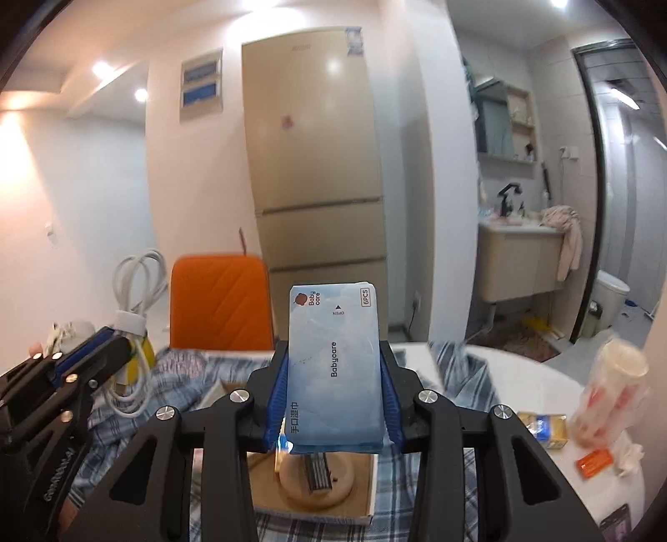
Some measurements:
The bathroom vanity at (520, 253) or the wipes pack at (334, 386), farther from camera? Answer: I think the bathroom vanity.
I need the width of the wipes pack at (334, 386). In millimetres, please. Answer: Best guess: 38 mm.
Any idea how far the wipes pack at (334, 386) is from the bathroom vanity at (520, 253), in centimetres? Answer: That's roughly 144.3 cm.
